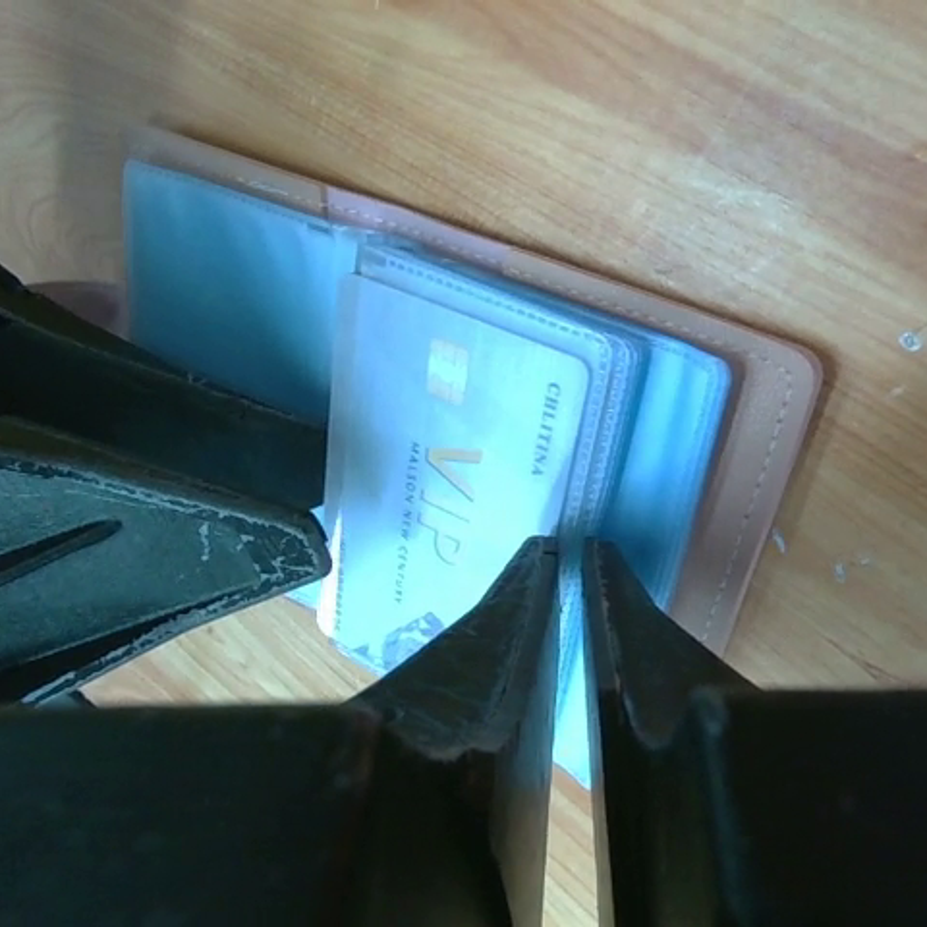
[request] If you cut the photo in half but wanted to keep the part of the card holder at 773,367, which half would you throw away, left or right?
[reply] left
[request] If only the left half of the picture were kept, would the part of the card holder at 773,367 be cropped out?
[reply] yes
